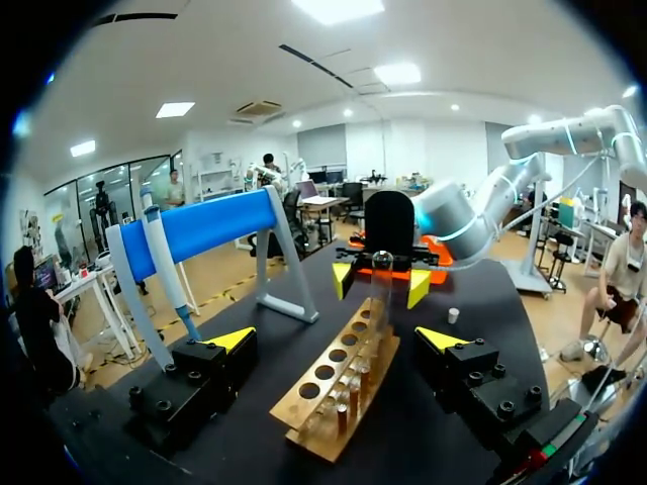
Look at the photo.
Range to the spot at pixel (330, 135)? 214.1in
Checking: how far is the spot at pixel (396, 80) from my camera right now? 95.0in
depth check: the spot at pixel (230, 130) vs the spot at pixel (463, 231), which is farther The spot at pixel (230, 130)
